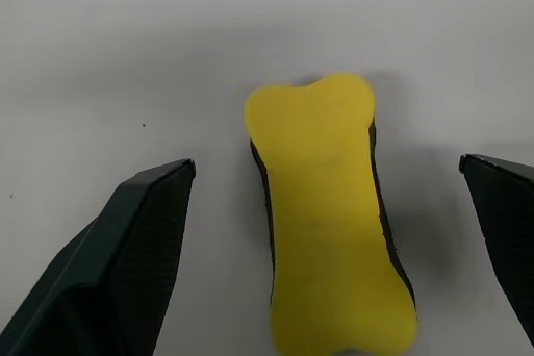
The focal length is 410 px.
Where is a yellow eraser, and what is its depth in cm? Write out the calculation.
Pixel: (329, 222)
Edge pixels: (299, 87), (349, 350)
Size in the image = √((349 - 299)² + (350 - 87)²) = 268 px
Real size ≈ 6.3 cm
Distance from the camera = focal length · real size / size in the image = 410 · 6.3 / 268 = 9.6 cm
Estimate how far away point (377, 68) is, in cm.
12.5
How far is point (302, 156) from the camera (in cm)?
10.2
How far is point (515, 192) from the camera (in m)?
0.079
